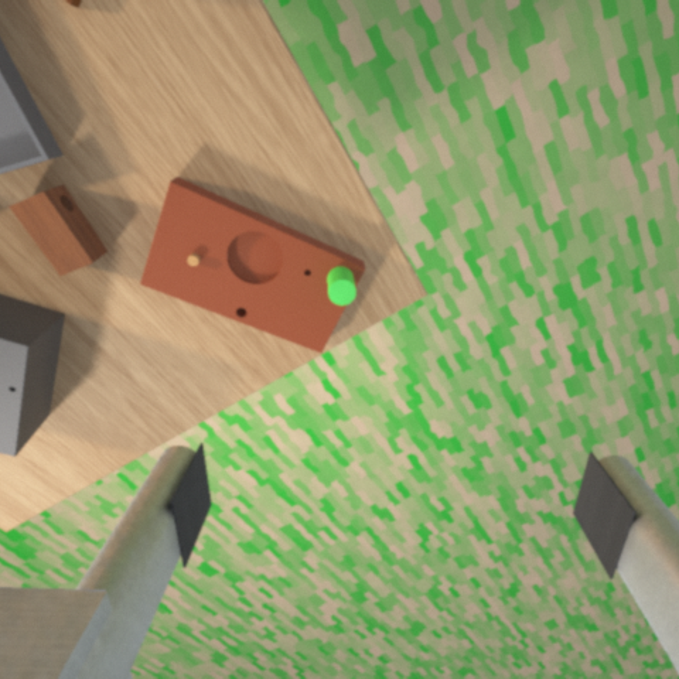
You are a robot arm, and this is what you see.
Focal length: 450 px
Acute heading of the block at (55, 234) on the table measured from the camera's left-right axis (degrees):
69
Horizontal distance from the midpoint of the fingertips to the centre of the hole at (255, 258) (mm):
84
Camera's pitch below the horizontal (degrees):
61
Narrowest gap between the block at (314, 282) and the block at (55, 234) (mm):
37
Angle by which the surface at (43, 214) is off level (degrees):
0
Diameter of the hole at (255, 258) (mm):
49
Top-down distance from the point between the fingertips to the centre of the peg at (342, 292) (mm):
61
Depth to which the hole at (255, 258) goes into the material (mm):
7
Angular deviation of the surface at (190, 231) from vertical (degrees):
90
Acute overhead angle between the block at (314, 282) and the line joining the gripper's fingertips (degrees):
26
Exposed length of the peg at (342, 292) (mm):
33
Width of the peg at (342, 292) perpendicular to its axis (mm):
23
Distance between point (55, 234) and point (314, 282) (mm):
213
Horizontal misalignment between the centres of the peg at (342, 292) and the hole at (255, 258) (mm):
77
